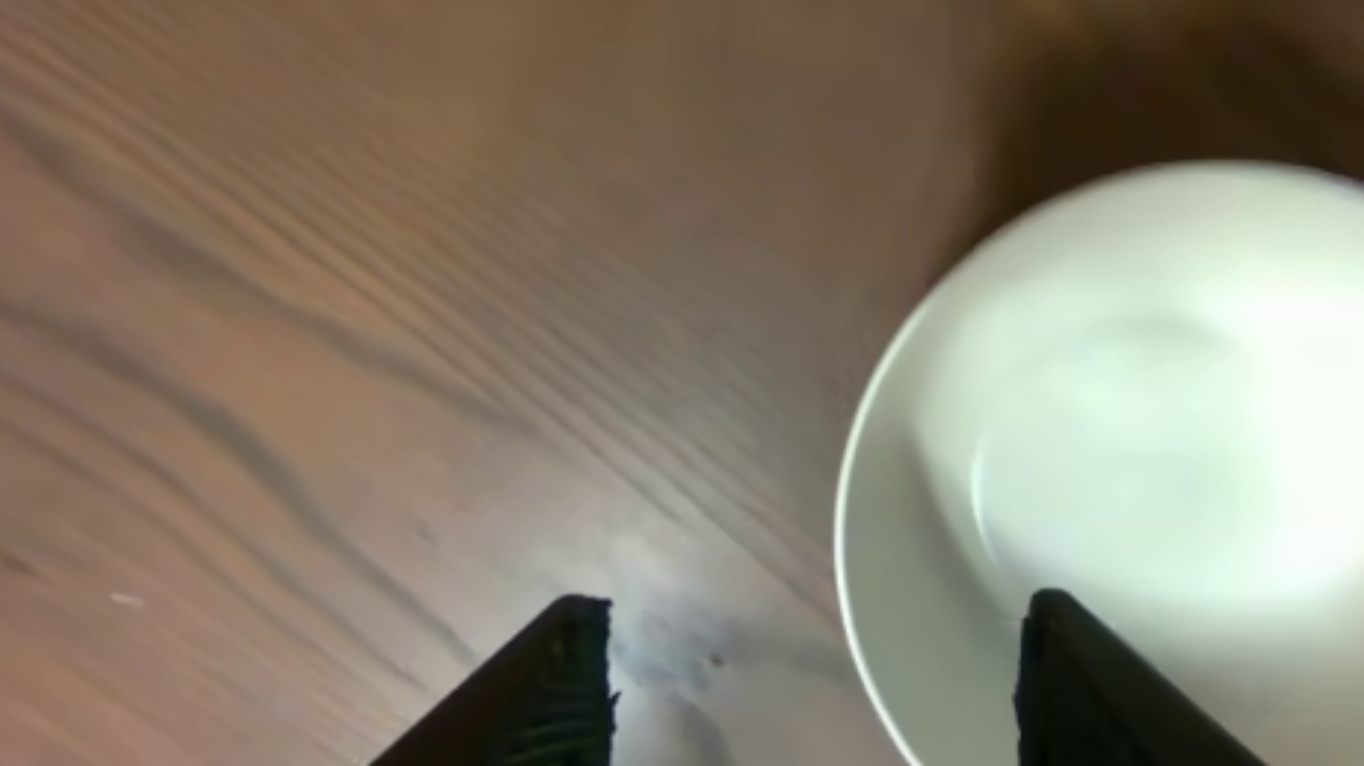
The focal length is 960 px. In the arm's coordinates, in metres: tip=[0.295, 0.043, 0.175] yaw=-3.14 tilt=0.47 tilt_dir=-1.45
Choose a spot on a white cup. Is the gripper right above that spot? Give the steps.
White cup: pixel (1229, 418)
Spot straight below the gripper: (824, 424)
Gap right in the picture ≈ 0.114 m
Gap up in the picture ≈ 0.004 m
Picture right, in the arm's axes = (cos(yaw), sin(yaw)) = (cos(-3.14), sin(-3.14)) = (-1.000, -0.002)
Picture up, in the arm's axes = (-sin(yaw), cos(yaw)) = (0.002, -1.000)
Move = gap right × picture right + gap up × picture up = 0.114 × (-1.000, -0.002) + 0.004 × (0.002, -1.000) = (-0.114, -0.004) m
New position = tip + move = (0.295, 0.043) + (-0.114, -0.004) = (0.181, 0.039) m
Length of the move = √((-0.114)² + (-0.004)²) = 0.114 m
Lined up (within 0.02 m)? 0.114 ≥ 0.02, so no
